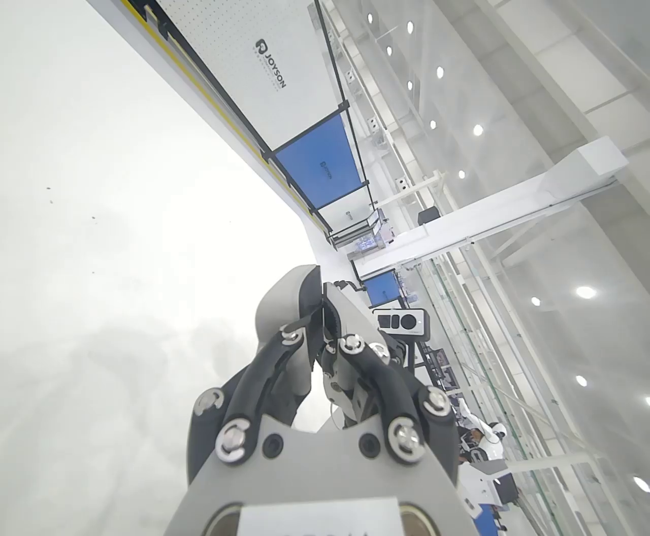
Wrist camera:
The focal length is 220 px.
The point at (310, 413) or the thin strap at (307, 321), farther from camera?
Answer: The point at (310, 413)
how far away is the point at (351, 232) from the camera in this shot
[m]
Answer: 3.189 meters
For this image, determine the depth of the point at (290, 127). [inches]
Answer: 73.7 inches
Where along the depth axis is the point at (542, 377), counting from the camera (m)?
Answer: 3.709 meters
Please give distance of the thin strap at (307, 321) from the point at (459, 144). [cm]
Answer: 503.0 centimeters
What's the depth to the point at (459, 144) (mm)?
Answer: 3889 millimeters
